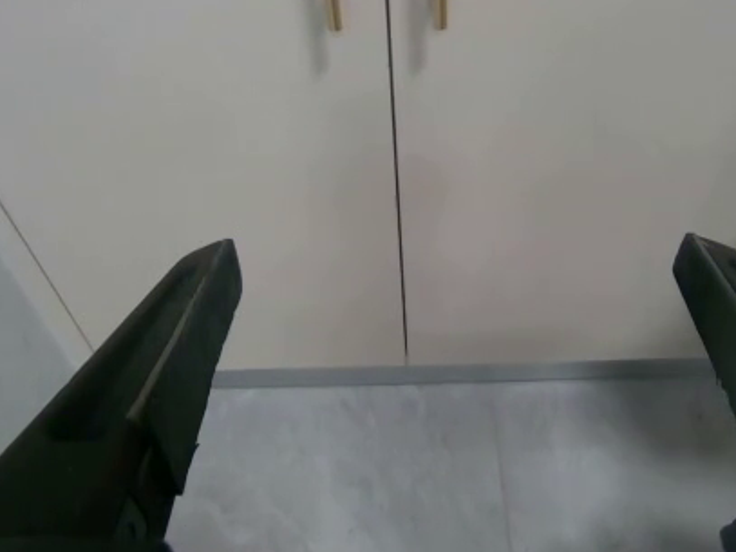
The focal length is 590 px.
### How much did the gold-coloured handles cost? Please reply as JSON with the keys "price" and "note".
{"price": null, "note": "The photo can't show what the handles cost, so I can't tell."}

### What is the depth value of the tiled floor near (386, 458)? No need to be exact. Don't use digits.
Seventy-eight centimetres.

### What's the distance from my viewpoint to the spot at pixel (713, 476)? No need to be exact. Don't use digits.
Seventy-two centimetres.

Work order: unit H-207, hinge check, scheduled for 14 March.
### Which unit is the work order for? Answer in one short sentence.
The work order is for unit H-207.

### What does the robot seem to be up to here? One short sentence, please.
It seems to be approaching a closed cabinet with its gripper open, perhaps to open a door.

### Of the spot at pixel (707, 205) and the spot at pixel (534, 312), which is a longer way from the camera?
The spot at pixel (534, 312).

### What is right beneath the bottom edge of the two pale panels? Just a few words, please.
A grey strip

